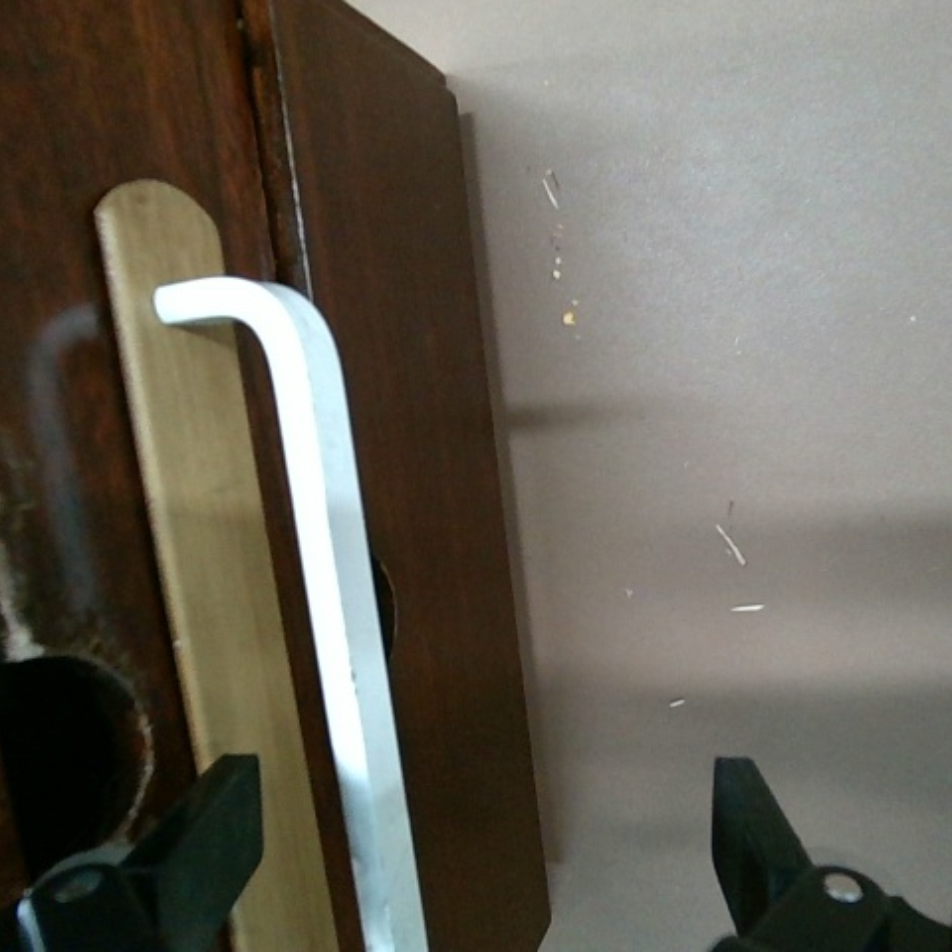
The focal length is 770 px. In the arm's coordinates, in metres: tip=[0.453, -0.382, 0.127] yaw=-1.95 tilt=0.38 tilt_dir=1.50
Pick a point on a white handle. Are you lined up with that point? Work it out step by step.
White handle: pixel (296, 338)
Spot straight below the gripper: (637, 580)
Error right in the image ≈ -0.029 m
Error up in the image ≈ 0.093 m
Image right, in the arm's axes = (cos(yaw), sin(yaw)) = (cos(-1.95), sin(-1.95)) = (-0.370, -0.929)
Image up, in the arm's axes = (-sin(yaw), cos(yaw)) = (0.929, -0.370)
Move = error right · image right + error up · image up = -0.029 · (-0.370, -0.929) + 0.093 · (0.929, -0.370) = (0.097, -0.007) m
Target = tip + move = (0.453, -0.382) + (0.097, -0.007) = (0.550, -0.389) m
Distance to move = √(0.097² + (-0.007)²) = 0.097 m
Lined up (within 0.02 m)? 0.097 ≥ 0.02, so no
